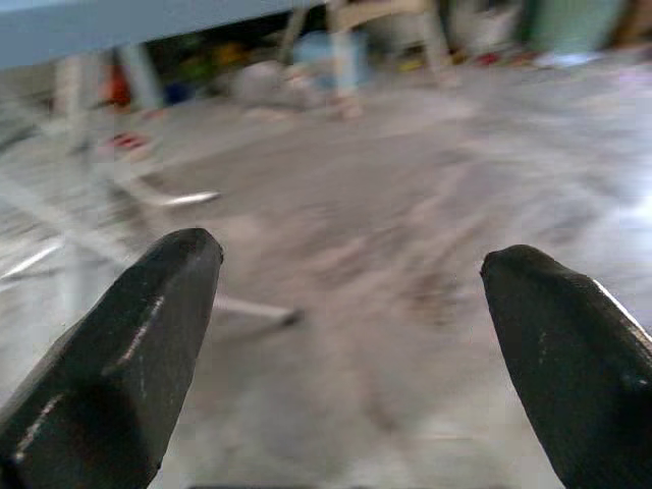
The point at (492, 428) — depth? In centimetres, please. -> About 81 centimetres.
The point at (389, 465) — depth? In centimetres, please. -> About 79 centimetres.
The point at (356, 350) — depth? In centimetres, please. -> About 92 centimetres.
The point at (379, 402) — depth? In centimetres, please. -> About 85 centimetres.
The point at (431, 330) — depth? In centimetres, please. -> About 95 centimetres.
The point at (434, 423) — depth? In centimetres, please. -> About 83 centimetres.
